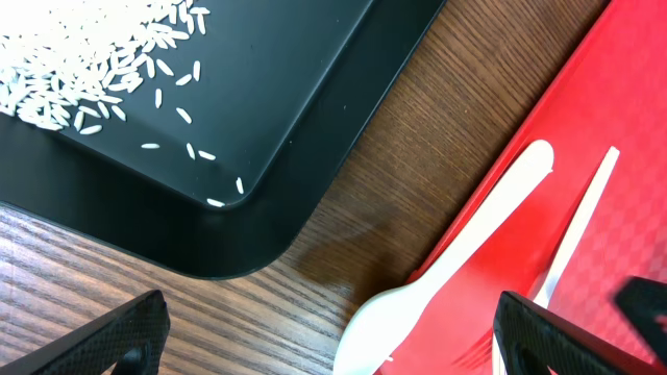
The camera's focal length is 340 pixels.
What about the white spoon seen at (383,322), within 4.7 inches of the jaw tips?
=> Yes.
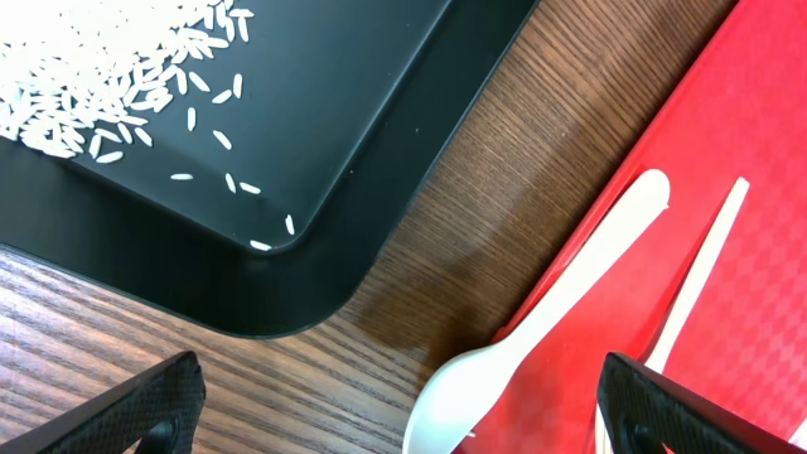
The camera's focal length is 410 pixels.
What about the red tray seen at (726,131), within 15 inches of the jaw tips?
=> Yes.
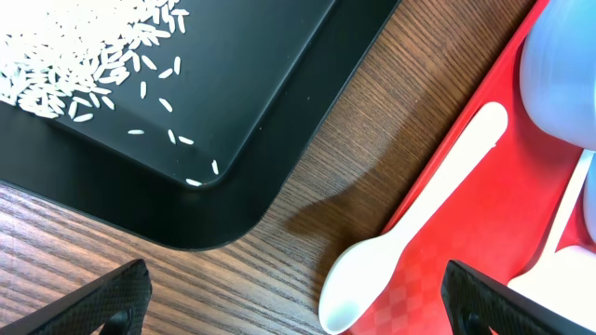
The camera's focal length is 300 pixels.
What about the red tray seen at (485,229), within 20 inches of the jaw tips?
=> Yes.
